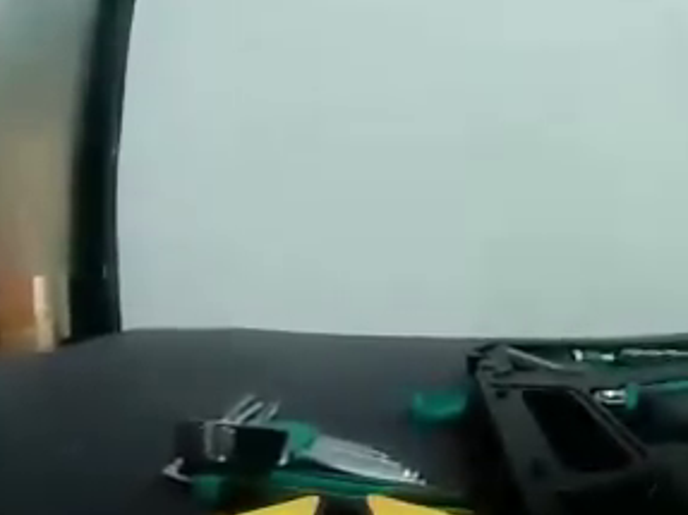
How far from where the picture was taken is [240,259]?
26.19 inches

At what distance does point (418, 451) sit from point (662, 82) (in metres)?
0.609

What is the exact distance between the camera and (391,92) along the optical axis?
2.063 feet

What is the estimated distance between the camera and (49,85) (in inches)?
23.08

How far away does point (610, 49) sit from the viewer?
0.579m

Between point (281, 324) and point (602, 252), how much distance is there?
42.8 cm

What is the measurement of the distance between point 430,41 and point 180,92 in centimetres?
35.1

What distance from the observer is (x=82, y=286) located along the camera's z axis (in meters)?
0.663

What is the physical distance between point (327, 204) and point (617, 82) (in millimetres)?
424

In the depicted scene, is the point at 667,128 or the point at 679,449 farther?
the point at 667,128

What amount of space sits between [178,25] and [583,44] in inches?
22.65

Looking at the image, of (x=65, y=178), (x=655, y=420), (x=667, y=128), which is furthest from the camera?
(x=65, y=178)

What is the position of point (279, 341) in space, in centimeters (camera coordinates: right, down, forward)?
(-7.6, 9.7, 58.4)

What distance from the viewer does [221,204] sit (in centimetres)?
66.7

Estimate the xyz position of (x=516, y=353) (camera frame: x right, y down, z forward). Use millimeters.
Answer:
(116, 64, 324)

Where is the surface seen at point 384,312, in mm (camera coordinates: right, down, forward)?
(51, 69, 638)

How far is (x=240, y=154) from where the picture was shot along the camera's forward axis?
661 mm

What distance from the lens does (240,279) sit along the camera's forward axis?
2.185ft

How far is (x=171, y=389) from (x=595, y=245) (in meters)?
0.518

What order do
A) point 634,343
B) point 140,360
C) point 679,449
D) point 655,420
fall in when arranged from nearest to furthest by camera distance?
point 679,449
point 655,420
point 634,343
point 140,360

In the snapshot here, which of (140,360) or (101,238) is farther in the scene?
(101,238)

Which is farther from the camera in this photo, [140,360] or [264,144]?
[264,144]

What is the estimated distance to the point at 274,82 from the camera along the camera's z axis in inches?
25.70
